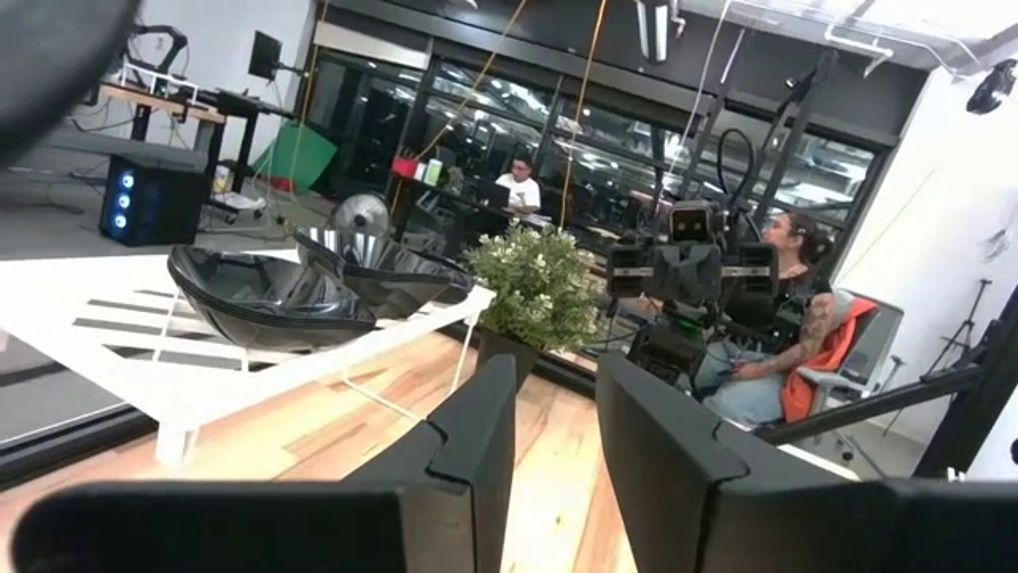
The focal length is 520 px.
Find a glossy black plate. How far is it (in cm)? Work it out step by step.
Location: (398, 280)
Edge pixels: (294, 234), (428, 301)
Apparent span = sqrt((428 - 294)**2 + (301 - 234)**2) = 150 px
True span ~ 10.4 cm
Distance = focal length * true span / apparent span = 520 * 10.4 / 150 = 36.1 cm
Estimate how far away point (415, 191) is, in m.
4.576
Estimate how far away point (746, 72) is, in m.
3.950
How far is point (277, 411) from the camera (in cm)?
48.4
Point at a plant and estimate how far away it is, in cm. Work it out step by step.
Location: (528, 265)
Edge pixels: (532, 229), (532, 346)
Apparent span = 346 - 229 = 117 px
True span ~ 14.9 cm
Distance = focal length * true span / apparent span = 520 * 14.9 / 117 = 66.2 cm
